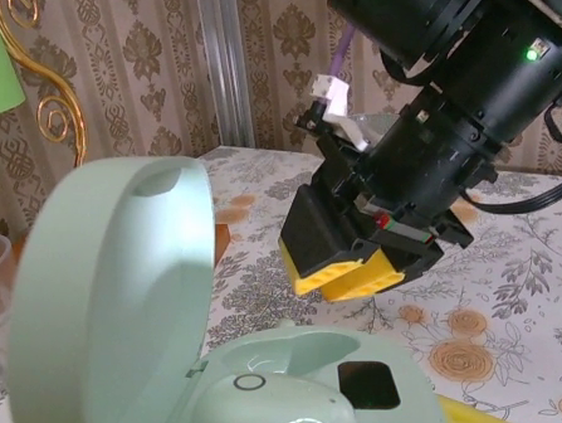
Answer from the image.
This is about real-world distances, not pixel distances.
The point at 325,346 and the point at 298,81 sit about 27.2 inches from each other.
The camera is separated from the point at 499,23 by 9.2 inches.
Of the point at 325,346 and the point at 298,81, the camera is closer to the point at 325,346.
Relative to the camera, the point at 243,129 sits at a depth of 32.0 inches.
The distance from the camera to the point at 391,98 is 26.7 inches.
